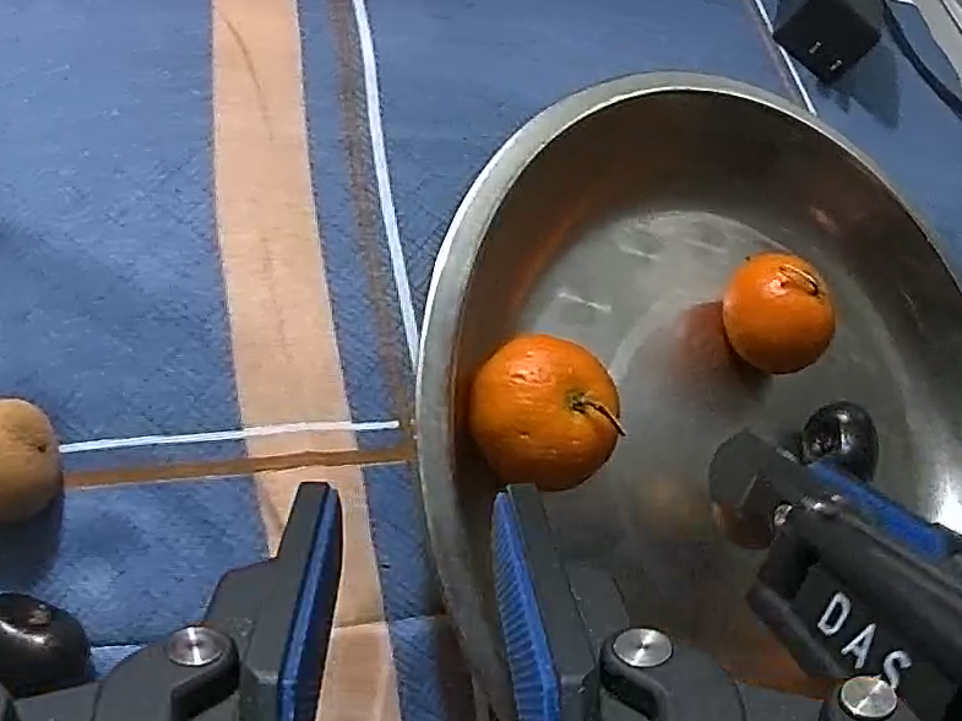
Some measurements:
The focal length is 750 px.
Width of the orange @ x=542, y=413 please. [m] 0.036m wide.
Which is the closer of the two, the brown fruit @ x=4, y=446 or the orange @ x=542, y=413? The closer one is the brown fruit.
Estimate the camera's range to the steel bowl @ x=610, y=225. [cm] About 22.1cm from the camera.
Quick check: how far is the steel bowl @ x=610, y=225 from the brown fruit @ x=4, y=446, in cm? Estimated: 17.5cm.
